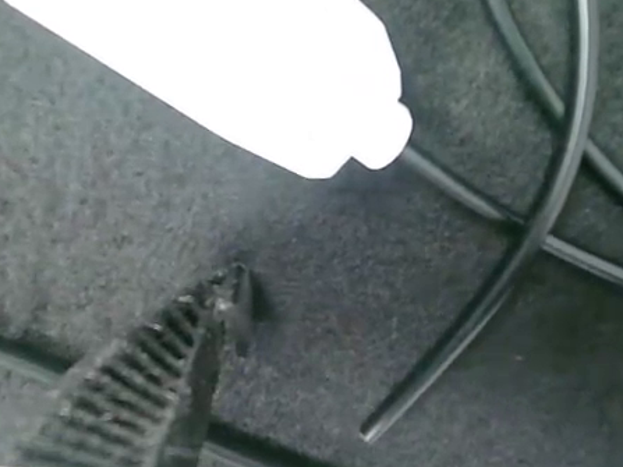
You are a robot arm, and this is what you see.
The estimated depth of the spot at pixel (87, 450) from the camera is 8.4cm.
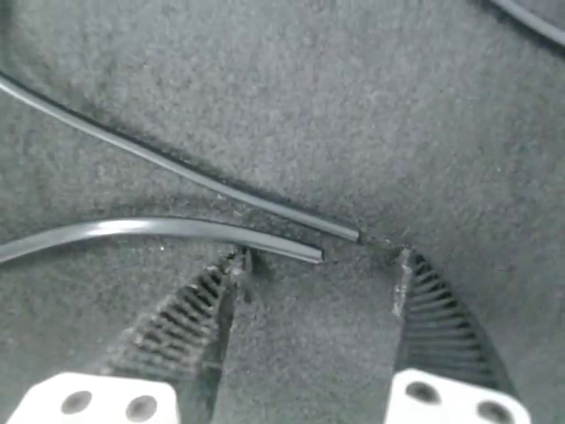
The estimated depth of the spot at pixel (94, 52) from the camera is 10.8cm.
